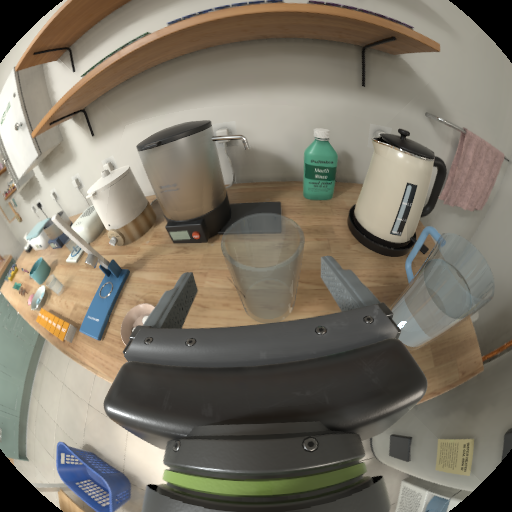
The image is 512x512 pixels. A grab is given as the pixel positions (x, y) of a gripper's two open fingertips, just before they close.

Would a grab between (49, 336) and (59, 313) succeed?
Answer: Yes

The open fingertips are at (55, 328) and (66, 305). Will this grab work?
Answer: No

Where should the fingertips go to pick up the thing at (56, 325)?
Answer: [[51, 336], [59, 315]]

